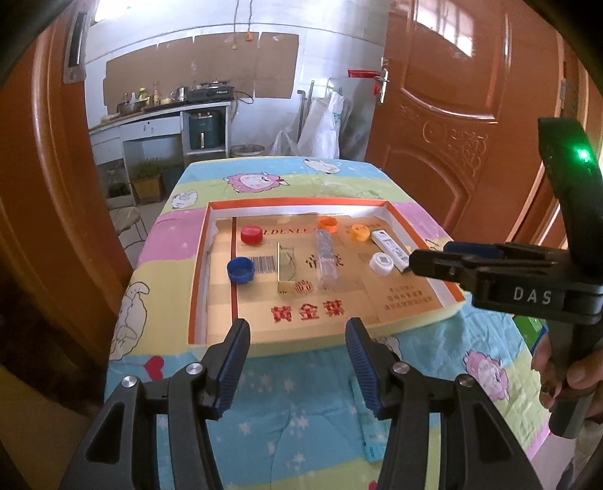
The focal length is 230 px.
Starting at the blue cap at [239, 269] and applying the offset to the white cap at [381, 262] twice, on which side of the white cap at [381, 262] do you land, right or left?

right

Sorting the white cap at [381, 262] and the red cap at [252, 235] by pixel x in descending order, which comes first, the white cap at [381, 262] or the red cap at [252, 235]?

the white cap

